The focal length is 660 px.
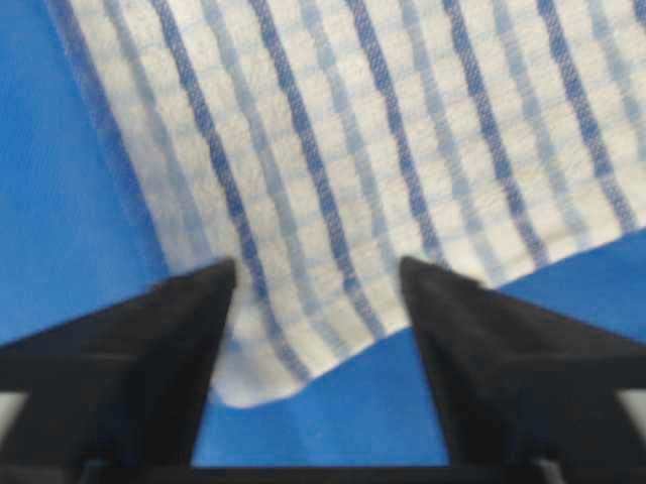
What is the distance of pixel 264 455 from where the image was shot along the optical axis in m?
0.214

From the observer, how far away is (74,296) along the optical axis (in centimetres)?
20.4

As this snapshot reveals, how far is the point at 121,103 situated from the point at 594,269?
6.13 inches

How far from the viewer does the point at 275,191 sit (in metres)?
0.202

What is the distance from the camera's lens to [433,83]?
20.0cm

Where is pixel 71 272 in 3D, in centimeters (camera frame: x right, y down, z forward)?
(-7.7, 0.7, 20.3)

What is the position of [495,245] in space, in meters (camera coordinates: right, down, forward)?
(0.055, -0.002, 0.205)

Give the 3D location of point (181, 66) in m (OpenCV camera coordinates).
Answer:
(-0.042, -0.056, 0.198)

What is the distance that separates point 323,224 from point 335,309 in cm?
2.7

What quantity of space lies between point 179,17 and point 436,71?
0.079m

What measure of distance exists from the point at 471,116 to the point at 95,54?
11.6cm

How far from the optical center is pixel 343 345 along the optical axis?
208 mm

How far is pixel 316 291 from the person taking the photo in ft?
0.673

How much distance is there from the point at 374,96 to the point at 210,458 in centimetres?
12.7

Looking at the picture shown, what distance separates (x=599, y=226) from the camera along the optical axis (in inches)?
8.06

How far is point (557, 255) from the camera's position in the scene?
206 millimetres

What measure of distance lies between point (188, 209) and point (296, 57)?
0.186ft

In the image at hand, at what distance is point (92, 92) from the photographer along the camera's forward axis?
0.652ft
